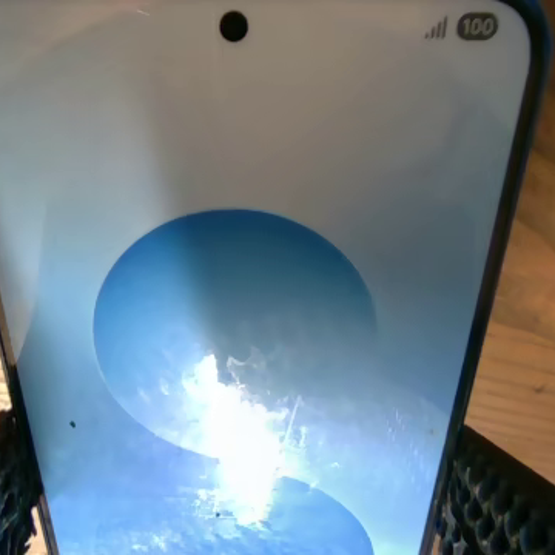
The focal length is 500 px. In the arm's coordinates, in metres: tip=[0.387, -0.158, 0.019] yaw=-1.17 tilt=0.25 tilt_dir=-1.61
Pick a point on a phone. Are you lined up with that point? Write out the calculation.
Phone: at (241, 159)
Going straight down, the gripper lands at: (235, 455)
Offset right in the image ≈ 0.000 m
Offset up in the image ≈ 0.057 m
Image right, in the arm's axes = (cos(yaw), sin(yaw)) = (cos(-1.17), sin(-1.17)) = (0.390, -0.921)
Image up, in the arm's axes = (-sin(yaw), cos(yaw)) = (0.921, 0.390)
Move = offset right × image right + offset up × image up = 0.000 × (0.390, -0.921) + 0.057 × (0.921, 0.390) = (0.052, 0.022) m
Target = tip + move = (0.387, -0.158) + (0.052, 0.022) = (0.439, -0.136) m
Length of the move = √(0.052² + 0.022²) = 0.056 m
Lined up (within 0.02 m)? 0.056 ≥ 0.02, so no
